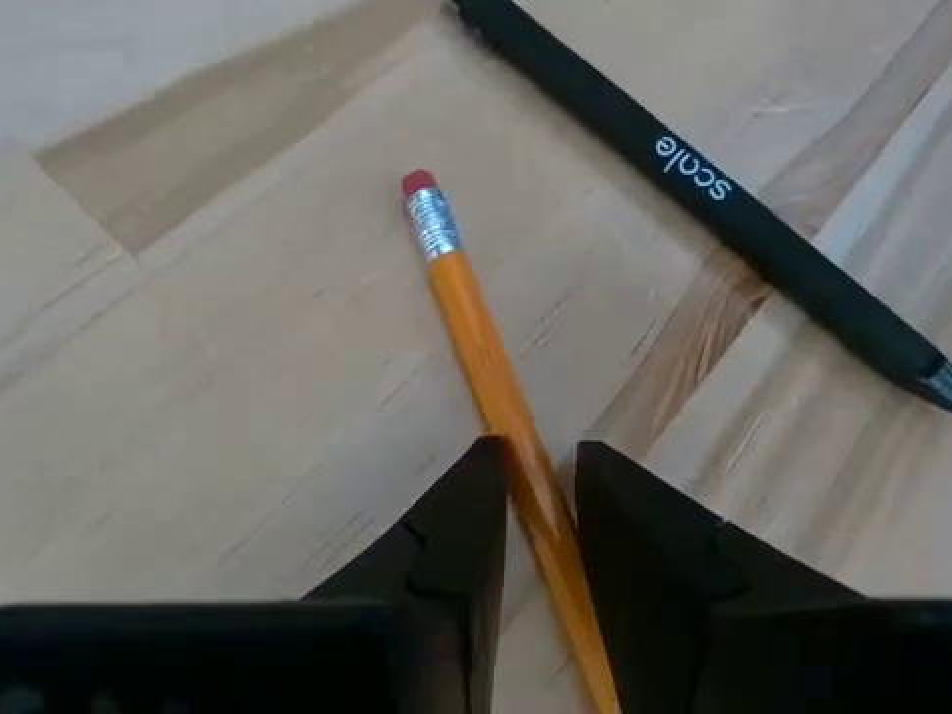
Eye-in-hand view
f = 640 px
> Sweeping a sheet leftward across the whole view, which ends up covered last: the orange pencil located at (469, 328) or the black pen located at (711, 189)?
the orange pencil
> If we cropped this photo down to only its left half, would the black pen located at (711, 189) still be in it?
no
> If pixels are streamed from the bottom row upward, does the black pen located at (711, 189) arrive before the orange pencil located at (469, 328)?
no
